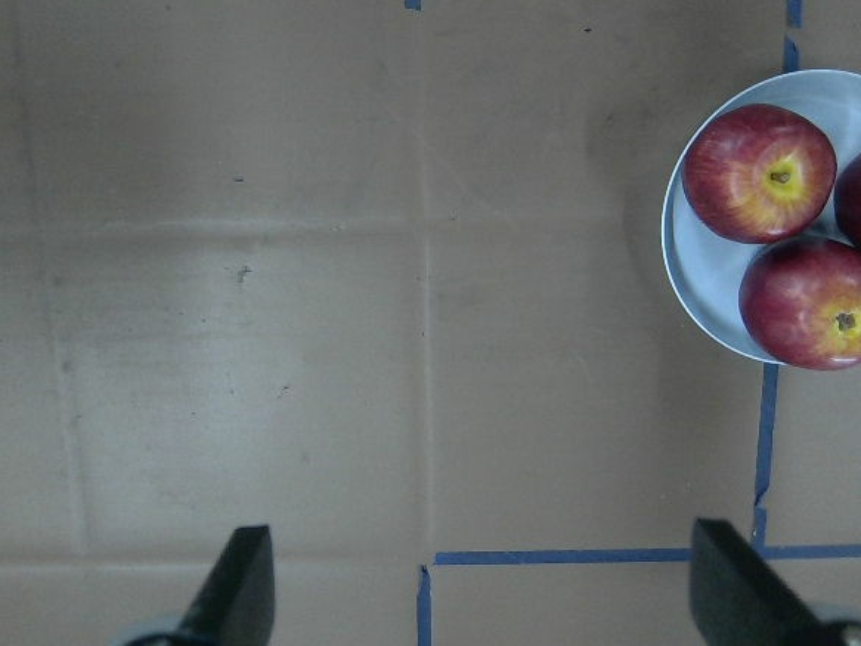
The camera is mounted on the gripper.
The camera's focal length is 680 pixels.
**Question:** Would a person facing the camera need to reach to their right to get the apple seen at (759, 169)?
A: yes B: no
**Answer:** B

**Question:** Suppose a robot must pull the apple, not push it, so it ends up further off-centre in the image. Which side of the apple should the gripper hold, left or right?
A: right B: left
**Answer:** A

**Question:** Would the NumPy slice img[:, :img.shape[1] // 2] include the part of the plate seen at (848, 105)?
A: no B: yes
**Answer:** A

